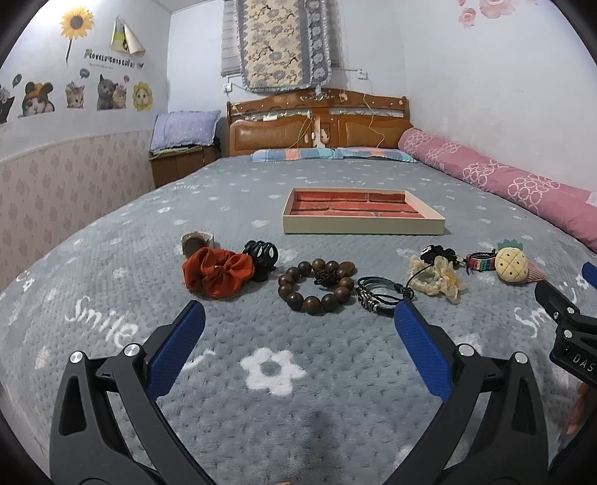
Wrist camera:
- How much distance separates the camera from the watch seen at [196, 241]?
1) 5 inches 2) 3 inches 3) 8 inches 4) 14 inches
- 4
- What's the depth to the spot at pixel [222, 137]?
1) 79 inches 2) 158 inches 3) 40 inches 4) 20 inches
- 1
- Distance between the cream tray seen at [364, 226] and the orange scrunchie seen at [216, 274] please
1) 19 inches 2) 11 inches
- 2
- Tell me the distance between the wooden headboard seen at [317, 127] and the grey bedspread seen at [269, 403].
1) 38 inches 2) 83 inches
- 2
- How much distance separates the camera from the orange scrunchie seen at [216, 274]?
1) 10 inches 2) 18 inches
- 1
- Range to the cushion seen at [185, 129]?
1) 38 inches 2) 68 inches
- 2
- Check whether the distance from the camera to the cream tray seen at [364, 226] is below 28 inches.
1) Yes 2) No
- 1
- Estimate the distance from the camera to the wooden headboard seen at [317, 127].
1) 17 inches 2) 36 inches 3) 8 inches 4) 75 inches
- 4
